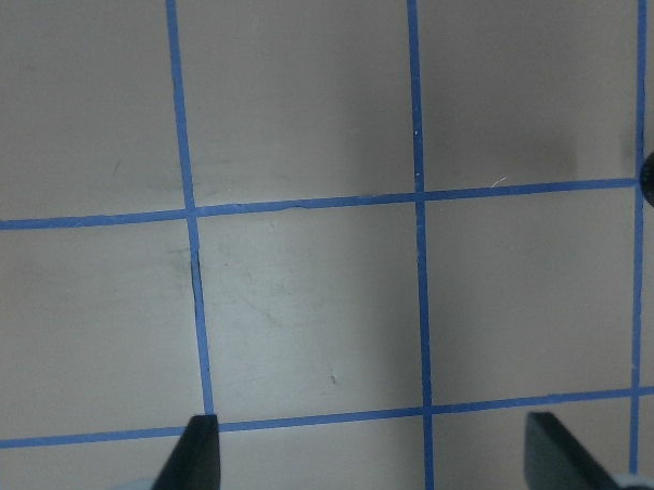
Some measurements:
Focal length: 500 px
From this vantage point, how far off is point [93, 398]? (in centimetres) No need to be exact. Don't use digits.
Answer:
fifty-five centimetres
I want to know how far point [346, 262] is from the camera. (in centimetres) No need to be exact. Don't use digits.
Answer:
fifty-four centimetres
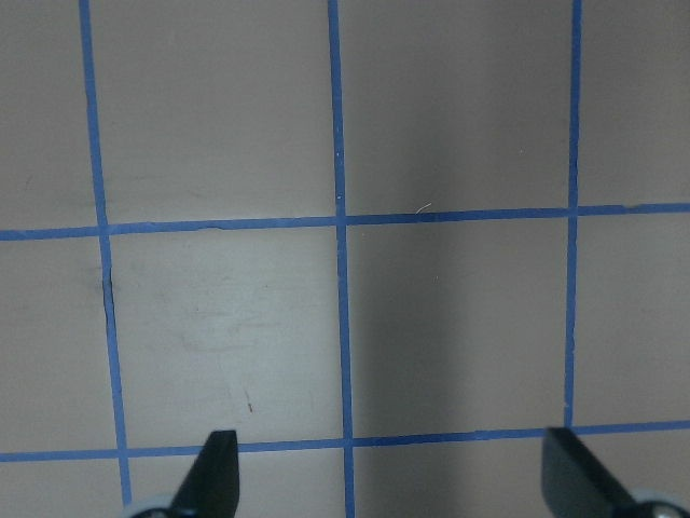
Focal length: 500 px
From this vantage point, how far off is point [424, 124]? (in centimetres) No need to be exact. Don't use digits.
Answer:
fifty-one centimetres
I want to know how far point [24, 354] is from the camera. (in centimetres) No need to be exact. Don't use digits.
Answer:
fifty-two centimetres
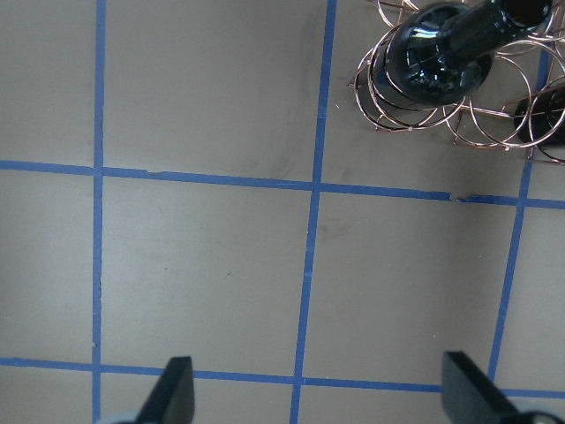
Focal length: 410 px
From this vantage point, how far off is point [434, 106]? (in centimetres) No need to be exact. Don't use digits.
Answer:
thirty-one centimetres
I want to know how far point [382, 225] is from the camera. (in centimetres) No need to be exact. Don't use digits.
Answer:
forty-seven centimetres
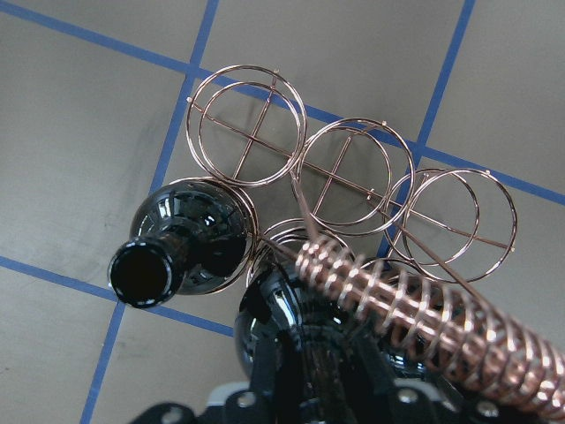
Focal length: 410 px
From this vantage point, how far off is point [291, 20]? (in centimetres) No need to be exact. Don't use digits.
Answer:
thirty-nine centimetres
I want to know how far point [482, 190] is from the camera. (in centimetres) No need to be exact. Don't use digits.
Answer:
forty-two centimetres
